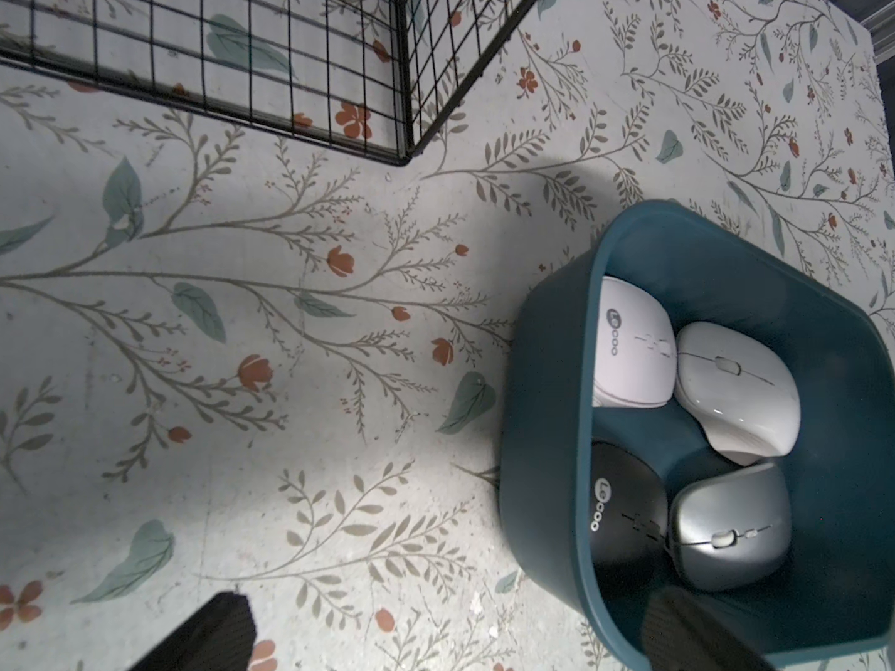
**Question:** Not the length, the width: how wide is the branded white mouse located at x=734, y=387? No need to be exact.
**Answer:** 9 centimetres.

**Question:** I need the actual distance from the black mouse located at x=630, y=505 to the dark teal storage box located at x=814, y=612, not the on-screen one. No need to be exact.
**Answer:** 13 centimetres.

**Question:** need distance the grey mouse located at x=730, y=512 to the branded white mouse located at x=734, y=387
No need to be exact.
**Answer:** 6 centimetres.

